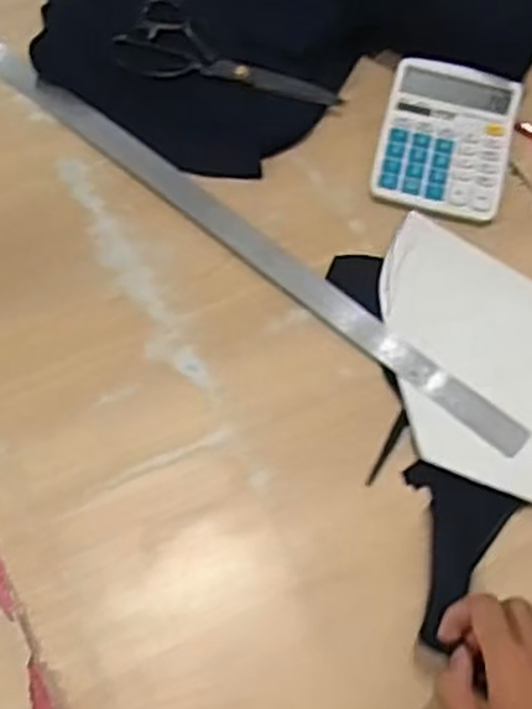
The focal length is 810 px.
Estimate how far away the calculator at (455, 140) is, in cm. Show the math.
Endpoints: (463, 66), (430, 212)
Actual size ≈ 14.0 cm
Size in the image = √((463 − 430)² + (212 − 66)²) = 150 px
Distance = focal length × actual size ÷ size in the image = 810 × 14.0 ÷ 150 = 75.6 cm
